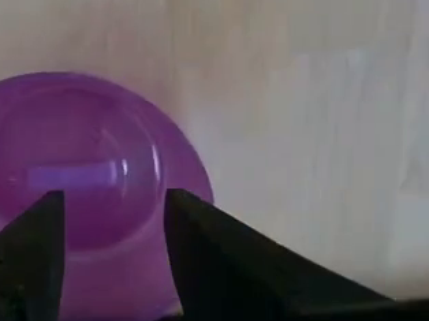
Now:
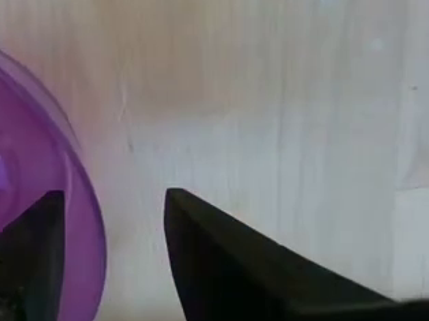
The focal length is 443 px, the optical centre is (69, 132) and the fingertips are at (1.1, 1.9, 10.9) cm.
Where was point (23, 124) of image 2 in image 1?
[134, 138]
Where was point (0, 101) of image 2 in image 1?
[117, 121]
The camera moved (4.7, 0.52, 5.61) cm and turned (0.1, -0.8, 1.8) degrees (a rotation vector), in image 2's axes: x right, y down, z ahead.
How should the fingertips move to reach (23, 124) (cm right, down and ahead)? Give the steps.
In image 1: (134, 138)
Lens distortion: small
Corrected for the turn = (134, 138) rotated by (-0.1, 0.8, -1.8) degrees = (141, 137)
Parallax in x = 141 − 23 = 118 px
Pixels from centre = 141 − 69 = 72 px
Depth = (focal length × move right − pixels from centre × move ahead) ÷ parallax = (443 × 4.7 − 72 × 5.61) ÷ 118 = (2082.1 − 403.92) ÷ 118 = 1678.18 ÷ 118 = 14.2 cm
Right of the camera = (x − centre x) × depth ÷ focal length = (23 − 69) × 14.2 ÷ 443 = -1.5 cm
Down from the camera = (y − centre y) × depth ÷ focal length = (124 − 132) × 14.2 ÷ 443 = -0.3 cm
Offset = (right, down, depth) − fingertips = (-1.5, -0.3, 14.2) − (1.1, 1.9, 10.9) = (-2.6, -2.2, 3.3) cm
If I closed now, would that point be between the fingertips? no
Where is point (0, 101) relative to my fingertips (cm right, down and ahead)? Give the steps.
In image 1: (117, 121)
Lens distortion: small
Corrected for the turn = (117, 121) rotated by (-0.1, 0.8, -1.8) degrees = (123, 120)
Parallax in x = 123 − 0 = 123 px
Pixels from centre = 123 − 69 = 54 px
Depth = (focal length × move right − pixels from centre × move ahead) ÷ parallax = (443 × 4.7 − 54 × 5.61) ÷ 123 = (2082.1 − 302.94) ÷ 123 = 1779.16 ÷ 123 = 14.5 cm
Right of the camera = (x − centre x) × depth ÷ focal length = (0 − 69) × 14.5 ÷ 443 = -2.3 cm
Down from the camera = (y − centre y) × depth ÷ focal length = (101 − 132) × 14.5 ÷ 443 = -1.0 cm
Offset = (right, down, depth) − fingertips = (-2.3, -1.0, 14.5) − (1.1, 1.9, 10.9) = (-3.4, -2.9, 3.6) cm
If I closed now, would that point be between the fingertips? no
